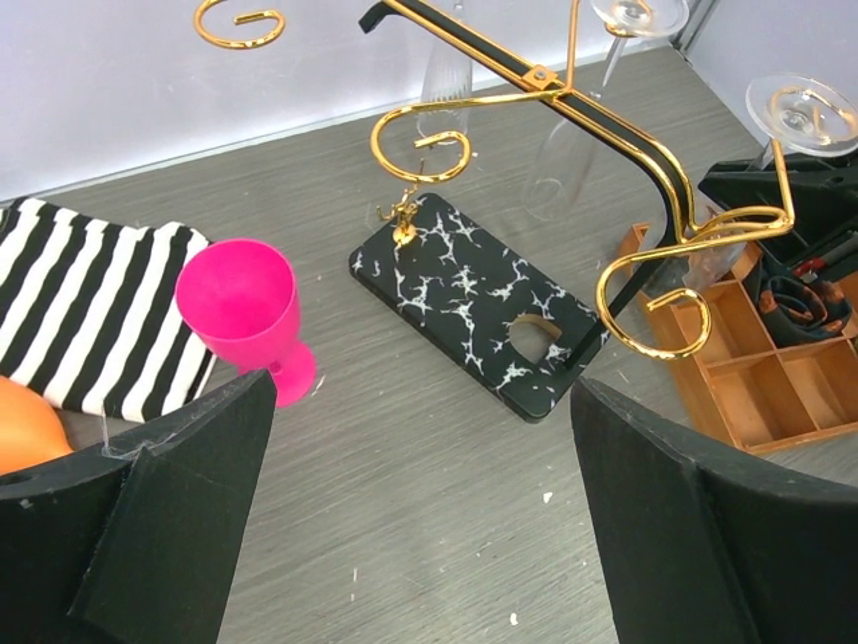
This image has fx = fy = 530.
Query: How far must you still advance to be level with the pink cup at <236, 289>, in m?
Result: Approx. 0.208 meters.
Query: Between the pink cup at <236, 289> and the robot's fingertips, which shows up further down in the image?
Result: The robot's fingertips.
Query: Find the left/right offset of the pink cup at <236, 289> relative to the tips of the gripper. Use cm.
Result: Left 15.4 centimeters.
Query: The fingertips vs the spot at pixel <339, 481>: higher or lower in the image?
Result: Higher.
